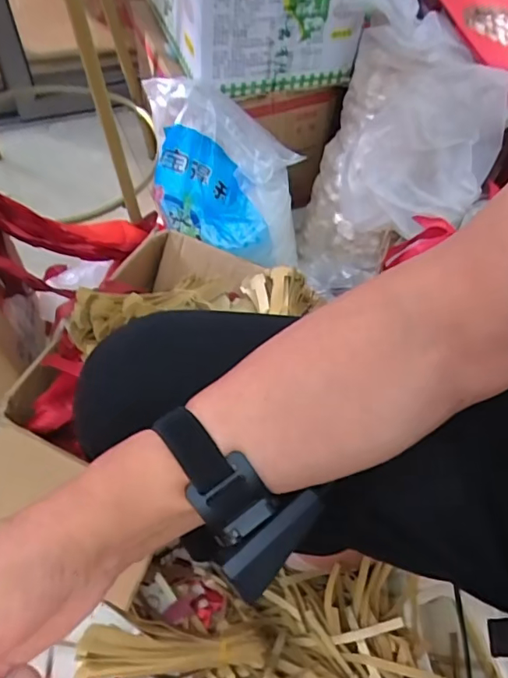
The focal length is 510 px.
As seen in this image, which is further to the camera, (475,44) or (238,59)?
(238,59)

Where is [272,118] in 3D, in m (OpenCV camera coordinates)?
(0.033, -0.395, 0.922)

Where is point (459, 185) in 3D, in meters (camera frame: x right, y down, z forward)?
(0.292, -0.218, 0.731)

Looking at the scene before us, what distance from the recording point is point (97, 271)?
85.1 centimetres

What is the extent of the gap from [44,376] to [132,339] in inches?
13.61

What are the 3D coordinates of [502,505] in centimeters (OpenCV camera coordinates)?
(17.2, 11.5, 35.5)

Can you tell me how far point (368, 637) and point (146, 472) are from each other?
1.528ft

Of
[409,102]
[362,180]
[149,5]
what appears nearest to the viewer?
[409,102]

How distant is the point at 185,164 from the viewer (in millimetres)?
839

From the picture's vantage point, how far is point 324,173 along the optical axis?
0.92m

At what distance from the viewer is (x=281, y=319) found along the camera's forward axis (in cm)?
40.1

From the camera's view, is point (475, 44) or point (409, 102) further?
point (475, 44)

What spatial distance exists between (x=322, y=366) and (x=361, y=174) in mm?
540

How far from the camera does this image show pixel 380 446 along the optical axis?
295mm

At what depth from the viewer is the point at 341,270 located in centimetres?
86.9

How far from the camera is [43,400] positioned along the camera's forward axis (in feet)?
2.08

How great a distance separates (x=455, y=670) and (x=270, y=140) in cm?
82.7

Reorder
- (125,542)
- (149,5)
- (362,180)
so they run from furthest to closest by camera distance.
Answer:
(149,5), (362,180), (125,542)

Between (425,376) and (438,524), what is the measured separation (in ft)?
0.44

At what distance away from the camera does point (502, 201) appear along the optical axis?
264 mm

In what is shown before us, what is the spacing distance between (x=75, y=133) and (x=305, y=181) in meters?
0.58

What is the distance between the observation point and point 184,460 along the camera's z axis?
0.852ft

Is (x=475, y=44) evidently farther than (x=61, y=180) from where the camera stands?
No
